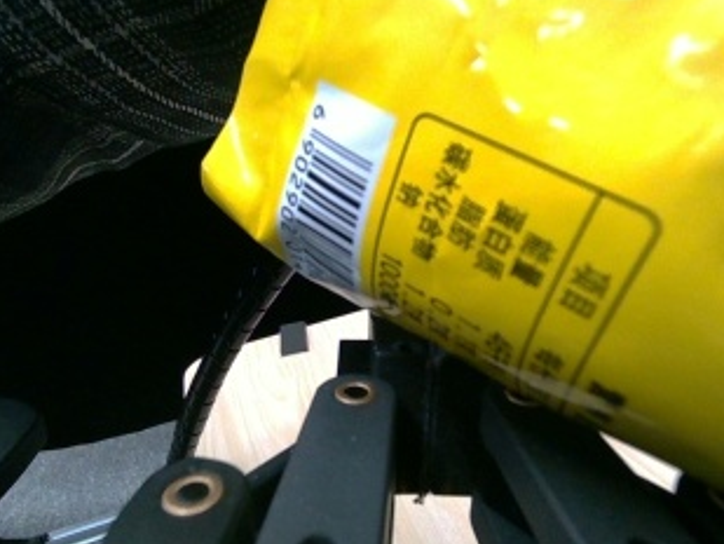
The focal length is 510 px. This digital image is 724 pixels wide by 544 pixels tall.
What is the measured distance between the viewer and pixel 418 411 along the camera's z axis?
8.4 cm

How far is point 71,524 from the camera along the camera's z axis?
3.596 feet

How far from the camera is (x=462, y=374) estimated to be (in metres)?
0.083

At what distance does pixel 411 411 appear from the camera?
0.276 ft

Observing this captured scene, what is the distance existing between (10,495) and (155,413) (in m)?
0.481

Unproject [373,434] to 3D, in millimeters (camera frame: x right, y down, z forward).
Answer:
(1, 21, 65)

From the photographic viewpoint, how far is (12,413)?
0.285 metres

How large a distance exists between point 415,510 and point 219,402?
0.163 m

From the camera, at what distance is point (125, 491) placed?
116.3cm

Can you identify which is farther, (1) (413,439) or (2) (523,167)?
(1) (413,439)

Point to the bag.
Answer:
[589, 212]

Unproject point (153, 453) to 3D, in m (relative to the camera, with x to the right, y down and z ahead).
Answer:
(-0.521, 0.454, 1.260)

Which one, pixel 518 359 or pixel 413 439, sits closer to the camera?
pixel 518 359

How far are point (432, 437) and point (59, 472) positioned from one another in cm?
147.1

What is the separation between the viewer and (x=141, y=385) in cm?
102.8

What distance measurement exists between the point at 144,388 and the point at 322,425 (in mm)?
1086

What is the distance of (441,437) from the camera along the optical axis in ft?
0.274
